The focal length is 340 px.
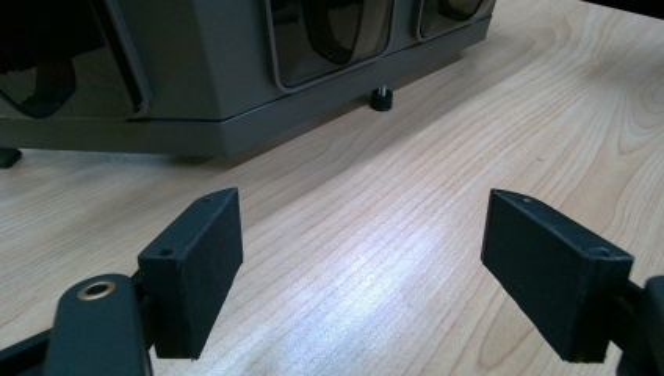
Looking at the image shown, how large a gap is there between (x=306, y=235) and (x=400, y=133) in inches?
3.90

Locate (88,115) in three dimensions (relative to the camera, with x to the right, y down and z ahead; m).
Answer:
(-0.108, -0.033, 0.150)

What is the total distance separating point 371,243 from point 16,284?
0.145 metres

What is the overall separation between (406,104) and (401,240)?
4.83 inches

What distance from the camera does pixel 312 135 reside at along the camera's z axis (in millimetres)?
212

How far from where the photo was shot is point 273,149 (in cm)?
20.1

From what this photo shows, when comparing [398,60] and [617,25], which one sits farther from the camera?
[617,25]

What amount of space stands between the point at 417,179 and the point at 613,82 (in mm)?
221

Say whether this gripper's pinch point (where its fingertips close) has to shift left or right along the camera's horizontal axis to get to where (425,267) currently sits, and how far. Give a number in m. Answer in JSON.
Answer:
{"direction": "right", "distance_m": 0.030}

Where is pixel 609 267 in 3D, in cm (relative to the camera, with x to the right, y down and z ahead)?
(5.0, 1.4, 6.0)

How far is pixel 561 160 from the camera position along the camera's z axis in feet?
0.661

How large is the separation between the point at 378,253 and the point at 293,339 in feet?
0.168

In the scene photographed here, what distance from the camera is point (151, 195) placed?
0.171m

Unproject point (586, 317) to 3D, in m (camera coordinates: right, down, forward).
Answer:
(0.048, 0.024, 0.063)

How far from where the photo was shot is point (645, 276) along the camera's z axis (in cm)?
13.8

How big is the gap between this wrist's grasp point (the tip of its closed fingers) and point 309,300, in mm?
45

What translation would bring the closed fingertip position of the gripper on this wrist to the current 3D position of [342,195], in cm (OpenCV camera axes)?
(-0.4, -0.4, 6.2)

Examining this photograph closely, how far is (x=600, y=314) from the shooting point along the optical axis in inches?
2.48

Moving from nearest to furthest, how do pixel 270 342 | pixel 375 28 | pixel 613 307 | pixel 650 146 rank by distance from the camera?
pixel 613 307
pixel 270 342
pixel 375 28
pixel 650 146

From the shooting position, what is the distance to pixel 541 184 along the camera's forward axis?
186mm

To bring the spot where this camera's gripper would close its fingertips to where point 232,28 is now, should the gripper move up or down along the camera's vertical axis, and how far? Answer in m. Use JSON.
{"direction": "up", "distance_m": 0.072}

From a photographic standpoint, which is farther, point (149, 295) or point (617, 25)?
point (617, 25)

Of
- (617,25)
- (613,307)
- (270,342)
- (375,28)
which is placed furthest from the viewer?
(617,25)

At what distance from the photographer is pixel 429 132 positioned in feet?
0.719

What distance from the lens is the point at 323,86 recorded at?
0.187 metres

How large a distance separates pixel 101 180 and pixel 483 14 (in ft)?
0.942

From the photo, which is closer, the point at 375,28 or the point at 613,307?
the point at 613,307
